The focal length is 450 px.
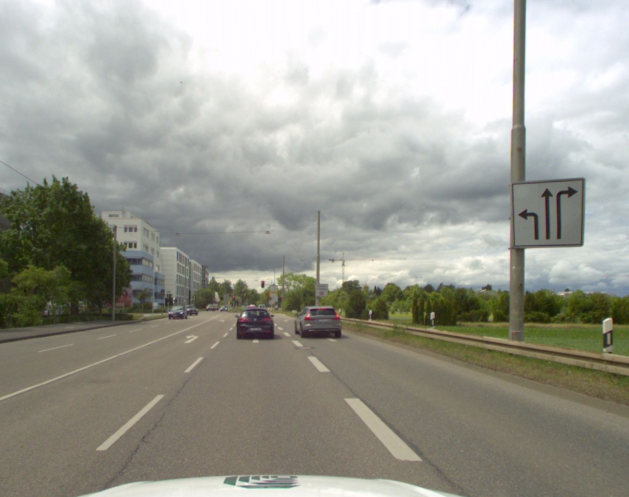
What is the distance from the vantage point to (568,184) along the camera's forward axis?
11087mm

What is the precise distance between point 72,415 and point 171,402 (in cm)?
148

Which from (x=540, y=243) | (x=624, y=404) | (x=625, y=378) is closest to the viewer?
(x=624, y=404)

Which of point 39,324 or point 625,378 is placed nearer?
point 625,378

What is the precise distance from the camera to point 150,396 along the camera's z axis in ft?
23.2

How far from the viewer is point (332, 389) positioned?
26.3ft

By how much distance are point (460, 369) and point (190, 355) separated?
7674 millimetres

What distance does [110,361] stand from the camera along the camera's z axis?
37.7 feet

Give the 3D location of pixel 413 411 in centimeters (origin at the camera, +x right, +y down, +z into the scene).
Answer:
(135, 226, 631)

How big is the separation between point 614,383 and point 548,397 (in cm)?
86

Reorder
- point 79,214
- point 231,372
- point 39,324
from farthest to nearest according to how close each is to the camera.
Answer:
point 79,214, point 39,324, point 231,372

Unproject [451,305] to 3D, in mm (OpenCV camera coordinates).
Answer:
(18691, 8241, 66007)

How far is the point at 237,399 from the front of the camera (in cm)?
702

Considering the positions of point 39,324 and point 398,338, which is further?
point 39,324

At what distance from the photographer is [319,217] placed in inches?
1800

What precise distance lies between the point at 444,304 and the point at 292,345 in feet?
174

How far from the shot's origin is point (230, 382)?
8.55 m

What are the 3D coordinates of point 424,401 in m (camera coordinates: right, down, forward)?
(1.68, 2.36, 7.08)

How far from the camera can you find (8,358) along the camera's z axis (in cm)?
1236

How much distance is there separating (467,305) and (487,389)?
6981 centimetres

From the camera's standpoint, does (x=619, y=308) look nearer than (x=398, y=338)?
No

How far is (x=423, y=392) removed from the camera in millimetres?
7745

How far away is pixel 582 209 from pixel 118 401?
10.5 metres
